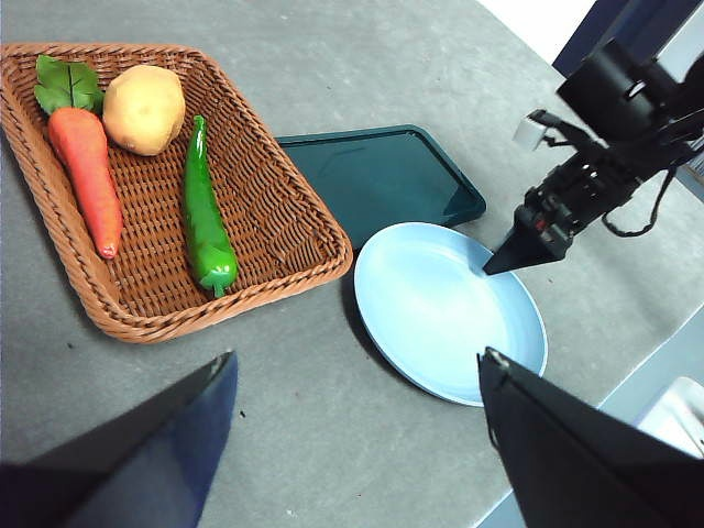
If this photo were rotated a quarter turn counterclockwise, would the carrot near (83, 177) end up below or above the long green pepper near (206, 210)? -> Below
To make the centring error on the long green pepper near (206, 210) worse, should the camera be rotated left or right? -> Right
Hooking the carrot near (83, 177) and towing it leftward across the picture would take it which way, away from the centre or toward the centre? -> Away from the centre
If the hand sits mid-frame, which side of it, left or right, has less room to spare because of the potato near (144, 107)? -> Left
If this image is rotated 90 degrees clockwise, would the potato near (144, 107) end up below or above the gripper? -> Above
